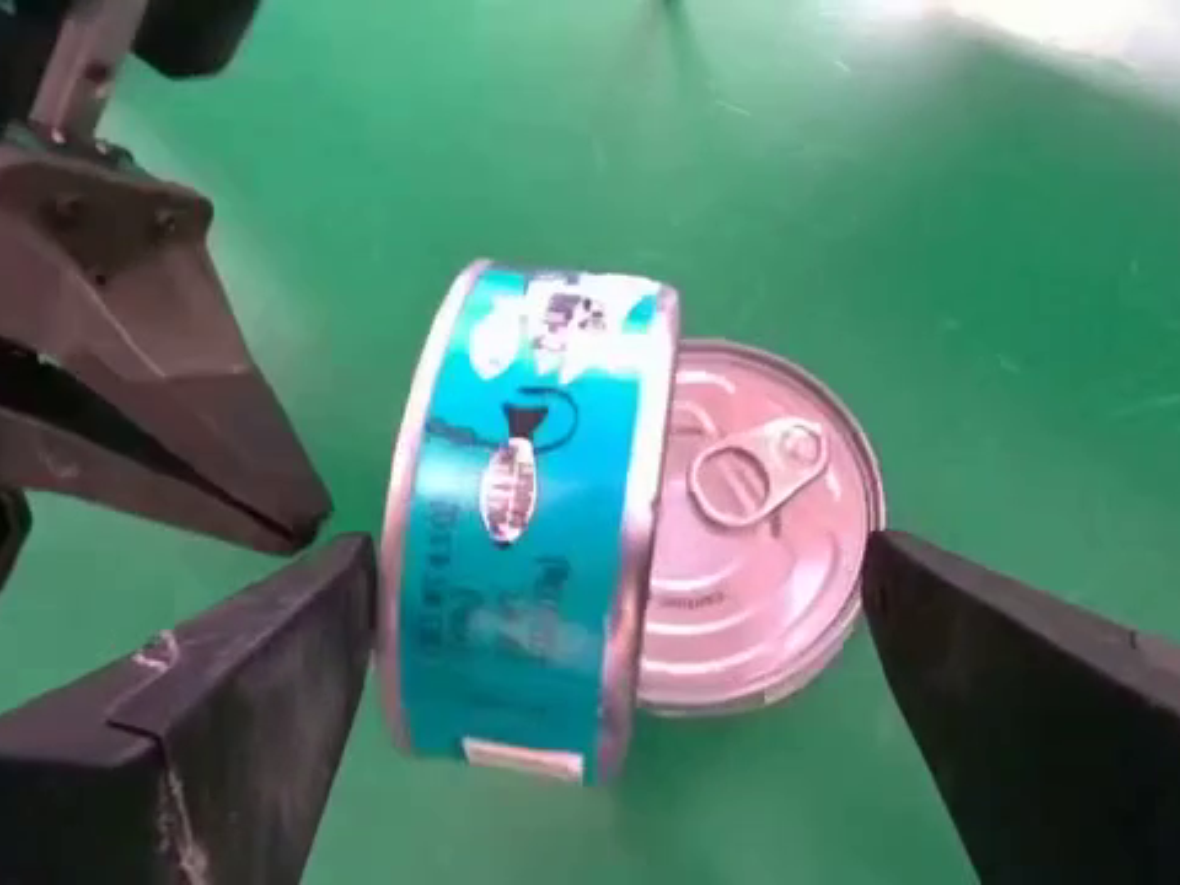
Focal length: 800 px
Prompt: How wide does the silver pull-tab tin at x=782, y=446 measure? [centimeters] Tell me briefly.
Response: The silver pull-tab tin at x=782, y=446: about 1.9 centimeters.

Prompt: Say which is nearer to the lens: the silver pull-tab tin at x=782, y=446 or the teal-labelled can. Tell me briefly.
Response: the teal-labelled can

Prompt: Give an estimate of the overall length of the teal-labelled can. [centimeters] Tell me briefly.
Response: close to 6.9 centimeters

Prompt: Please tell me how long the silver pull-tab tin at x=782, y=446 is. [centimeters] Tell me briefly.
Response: Approximately 3.3 centimeters.

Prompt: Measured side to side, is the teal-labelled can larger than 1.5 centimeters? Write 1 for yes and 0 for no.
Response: 1

